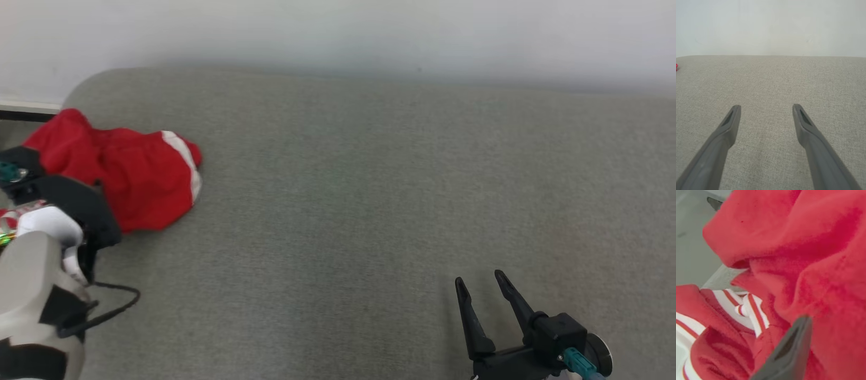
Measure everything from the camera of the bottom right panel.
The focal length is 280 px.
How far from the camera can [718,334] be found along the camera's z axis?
0.208 metres

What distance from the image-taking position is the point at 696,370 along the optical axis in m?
0.192

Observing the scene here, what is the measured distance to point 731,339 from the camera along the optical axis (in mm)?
200

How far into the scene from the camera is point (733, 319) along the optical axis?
8.15 inches

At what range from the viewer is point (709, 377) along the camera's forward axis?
19.0 cm
